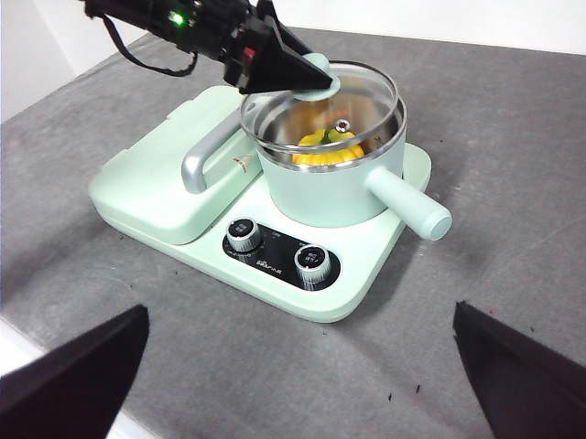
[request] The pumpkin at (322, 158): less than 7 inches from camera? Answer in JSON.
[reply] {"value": false}
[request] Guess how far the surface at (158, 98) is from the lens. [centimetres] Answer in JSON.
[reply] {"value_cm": 78.7}
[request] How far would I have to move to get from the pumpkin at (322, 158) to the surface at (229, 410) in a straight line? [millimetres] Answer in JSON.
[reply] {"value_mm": 244}
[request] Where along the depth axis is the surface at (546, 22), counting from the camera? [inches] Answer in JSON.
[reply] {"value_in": 26.2}
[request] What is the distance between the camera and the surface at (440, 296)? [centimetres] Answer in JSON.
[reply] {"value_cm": 42.1}
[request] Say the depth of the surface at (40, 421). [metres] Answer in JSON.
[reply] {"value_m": 0.080}
